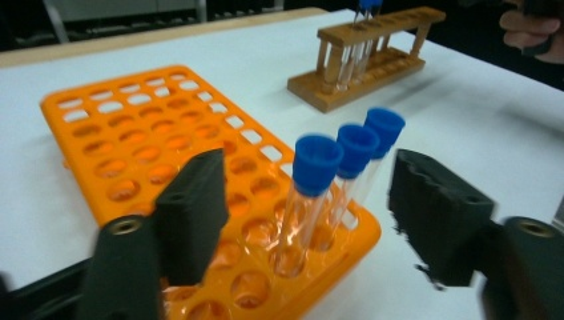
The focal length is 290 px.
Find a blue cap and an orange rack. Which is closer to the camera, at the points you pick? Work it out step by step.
Blue cap: pixel (318, 158), depth ≈ 10.0 cm
Orange rack: pixel (133, 123), depth ≈ 21.0 cm
Compare the depths: 10.0 < 21.0
Closer to the camera: blue cap
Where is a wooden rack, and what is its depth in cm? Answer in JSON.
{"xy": [361, 64], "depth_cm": 35.6}
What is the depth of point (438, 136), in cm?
32.9
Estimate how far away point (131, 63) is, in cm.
37.6
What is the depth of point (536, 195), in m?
0.275
